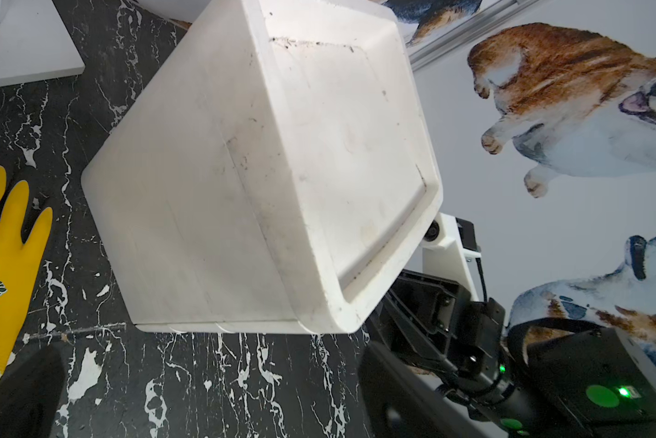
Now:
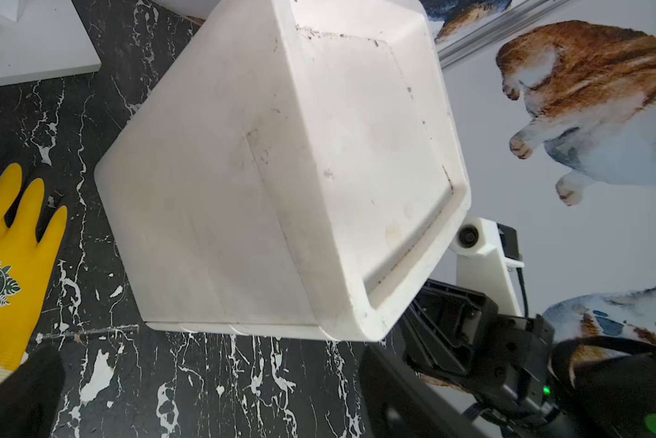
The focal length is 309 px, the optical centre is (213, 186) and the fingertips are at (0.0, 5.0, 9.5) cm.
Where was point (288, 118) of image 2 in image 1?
[264, 127]
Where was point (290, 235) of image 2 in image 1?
[269, 236]
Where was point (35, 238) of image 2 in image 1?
[21, 240]
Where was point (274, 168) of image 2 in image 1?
[253, 174]
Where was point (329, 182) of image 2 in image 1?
[304, 186]
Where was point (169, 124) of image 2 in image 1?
[154, 130]
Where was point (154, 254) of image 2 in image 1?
[139, 252]
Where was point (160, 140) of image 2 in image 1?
[146, 145]
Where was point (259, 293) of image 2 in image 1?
[242, 291]
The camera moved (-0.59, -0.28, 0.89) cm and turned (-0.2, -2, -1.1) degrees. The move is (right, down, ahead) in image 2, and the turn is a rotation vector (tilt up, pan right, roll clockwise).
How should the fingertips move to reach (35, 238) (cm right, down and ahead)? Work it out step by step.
Match in image 1: (21, 240)
Lens distortion: small
Without the rotation = (21, 240) rotated by (0.2, 2, 1.1) degrees = (35, 234)
Disparity in y = 234 - 238 = -4 px, too small to triangulate
Depth by eye ≈ 28.1 cm
Right of the camera ≈ -16.1 cm
Down from the camera ≈ 4.4 cm
From the fingertips = (right, down, depth) - fingertips = (-16.1, 4.4, 28.1) - (0.0, 5.0, 9.5) = (-16.1, -0.6, 18.6) cm
Between the fingers? no
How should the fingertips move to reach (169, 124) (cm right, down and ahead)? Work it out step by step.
Match in image 1: (154, 130)
Lens distortion: small
Without the rotation = (154, 130) rotated by (0.2, 2, 1.1) degrees = (166, 128)
Disparity in y = 128 - 124 = 4 px, too small to triangulate
Depth by eye ≈ 21.3 cm
Right of the camera ≈ -3.0 cm
Down from the camera ≈ -4.0 cm
From the fingertips = (right, down, depth) - fingertips = (-3.0, -4.0, 21.3) - (0.0, 5.0, 9.5) = (-3.0, -9.0, 11.8) cm
Between the fingers? no
